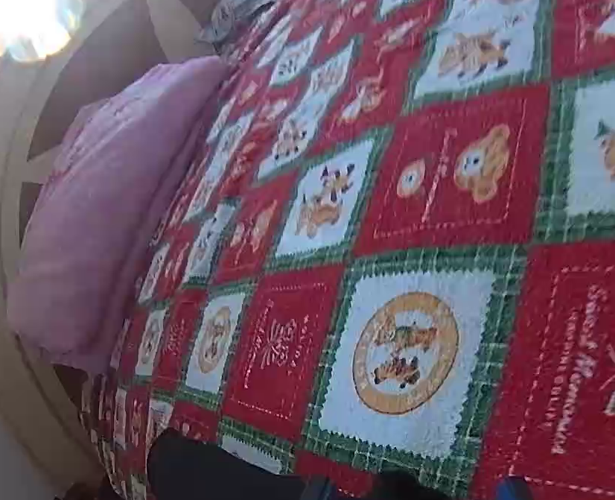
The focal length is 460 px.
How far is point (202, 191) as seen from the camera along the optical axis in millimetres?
545

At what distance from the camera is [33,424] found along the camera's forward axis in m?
0.911

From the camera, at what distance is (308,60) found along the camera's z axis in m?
0.469

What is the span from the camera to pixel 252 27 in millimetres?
939

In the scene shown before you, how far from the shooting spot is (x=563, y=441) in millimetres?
109

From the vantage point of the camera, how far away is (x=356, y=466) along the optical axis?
16.9cm

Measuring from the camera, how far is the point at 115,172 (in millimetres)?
658

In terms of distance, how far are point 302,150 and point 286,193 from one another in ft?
0.131

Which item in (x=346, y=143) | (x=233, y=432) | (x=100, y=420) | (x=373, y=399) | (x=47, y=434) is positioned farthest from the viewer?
(x=47, y=434)

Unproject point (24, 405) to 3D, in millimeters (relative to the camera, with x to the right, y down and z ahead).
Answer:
(-703, 306, 905)

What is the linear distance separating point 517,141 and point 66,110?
1102 millimetres

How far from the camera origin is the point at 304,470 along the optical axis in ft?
0.633

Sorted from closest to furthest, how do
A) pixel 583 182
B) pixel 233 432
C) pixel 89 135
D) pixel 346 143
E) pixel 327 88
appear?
1. pixel 583 182
2. pixel 233 432
3. pixel 346 143
4. pixel 327 88
5. pixel 89 135

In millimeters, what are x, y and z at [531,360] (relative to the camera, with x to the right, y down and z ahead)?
(71, 34, 130)

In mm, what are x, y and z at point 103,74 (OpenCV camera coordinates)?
(-534, -471, 1038)

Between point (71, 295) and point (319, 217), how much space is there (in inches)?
19.08

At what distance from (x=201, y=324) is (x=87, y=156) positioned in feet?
1.596

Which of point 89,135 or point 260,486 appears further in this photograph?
point 89,135

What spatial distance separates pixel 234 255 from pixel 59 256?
1.336ft

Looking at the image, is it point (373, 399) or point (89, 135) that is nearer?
point (373, 399)

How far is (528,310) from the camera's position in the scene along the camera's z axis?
14.0 cm

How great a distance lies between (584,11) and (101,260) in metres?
0.631

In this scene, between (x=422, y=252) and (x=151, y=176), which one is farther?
(x=151, y=176)
